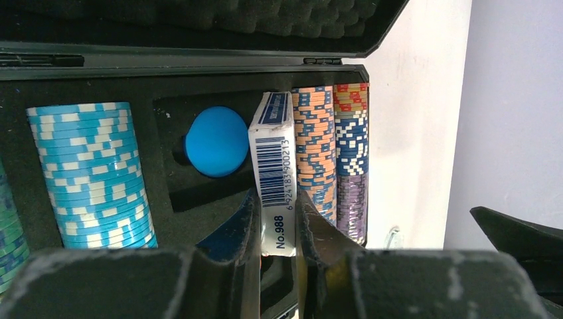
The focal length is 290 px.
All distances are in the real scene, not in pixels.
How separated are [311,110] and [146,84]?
0.115m

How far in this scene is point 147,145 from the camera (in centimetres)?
15.1

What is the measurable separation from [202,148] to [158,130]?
33mm

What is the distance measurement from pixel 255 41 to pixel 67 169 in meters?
0.130

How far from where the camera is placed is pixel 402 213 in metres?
0.511

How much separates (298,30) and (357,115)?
8.8cm

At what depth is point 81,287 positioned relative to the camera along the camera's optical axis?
3.1 centimetres

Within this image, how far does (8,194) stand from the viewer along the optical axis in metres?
0.115

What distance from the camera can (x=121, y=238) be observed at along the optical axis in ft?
0.438

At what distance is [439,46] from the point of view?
514 mm

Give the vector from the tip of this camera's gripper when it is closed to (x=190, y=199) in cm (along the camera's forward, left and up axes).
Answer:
(2.9, 5.7, -0.7)

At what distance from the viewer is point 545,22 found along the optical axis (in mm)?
561

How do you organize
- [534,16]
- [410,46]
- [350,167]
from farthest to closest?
[534,16], [410,46], [350,167]

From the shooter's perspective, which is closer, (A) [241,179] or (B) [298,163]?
(A) [241,179]

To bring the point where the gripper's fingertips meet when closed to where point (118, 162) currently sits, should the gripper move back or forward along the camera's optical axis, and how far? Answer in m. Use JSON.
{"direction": "back", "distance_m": 0.020}

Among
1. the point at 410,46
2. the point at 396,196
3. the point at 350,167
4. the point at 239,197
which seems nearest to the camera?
the point at 239,197

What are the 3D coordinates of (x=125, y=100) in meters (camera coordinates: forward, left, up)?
(0.142, 0.079, 0.030)

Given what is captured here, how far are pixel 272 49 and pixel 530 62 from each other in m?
0.663

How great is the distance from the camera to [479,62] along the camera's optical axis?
2.124 ft

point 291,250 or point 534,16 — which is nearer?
point 291,250

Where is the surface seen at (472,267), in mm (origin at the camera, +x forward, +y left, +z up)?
(32, -21, -12)

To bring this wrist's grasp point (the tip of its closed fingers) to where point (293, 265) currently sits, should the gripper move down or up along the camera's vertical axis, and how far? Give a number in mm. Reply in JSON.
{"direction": "down", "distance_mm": 73}

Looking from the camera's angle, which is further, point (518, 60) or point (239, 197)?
point (518, 60)

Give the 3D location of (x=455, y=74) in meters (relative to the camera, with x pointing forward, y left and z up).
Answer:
(0.595, -0.363, 0.180)

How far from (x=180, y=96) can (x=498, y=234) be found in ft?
1.142

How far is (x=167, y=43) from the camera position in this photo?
148 mm

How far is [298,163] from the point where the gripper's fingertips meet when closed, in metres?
0.083
